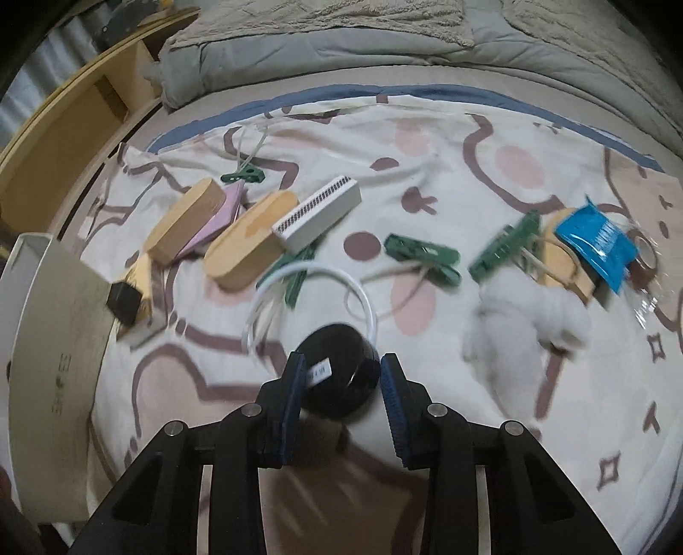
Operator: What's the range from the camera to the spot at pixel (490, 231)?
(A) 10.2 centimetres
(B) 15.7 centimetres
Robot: B
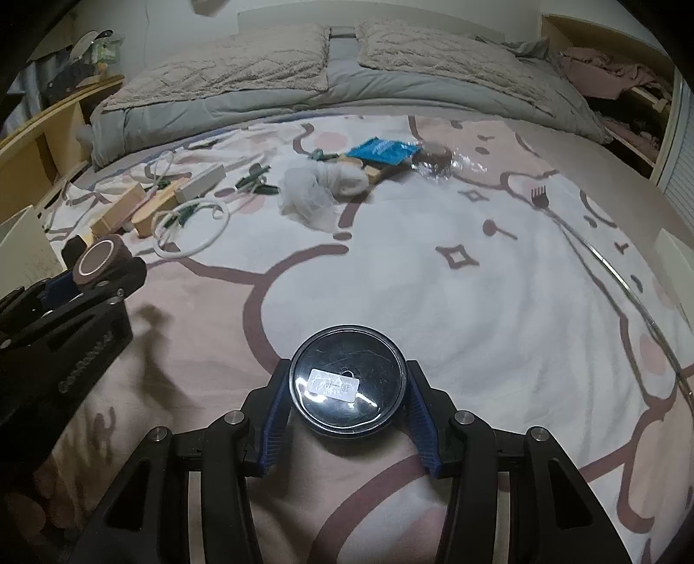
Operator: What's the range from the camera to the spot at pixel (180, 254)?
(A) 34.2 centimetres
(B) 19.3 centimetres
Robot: B
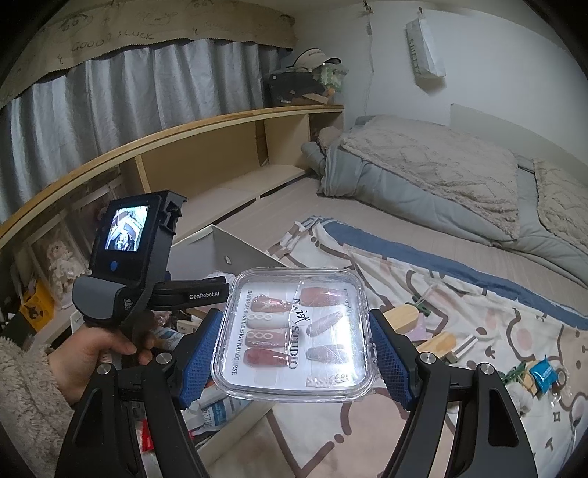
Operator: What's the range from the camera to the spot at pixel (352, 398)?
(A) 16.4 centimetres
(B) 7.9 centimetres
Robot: B
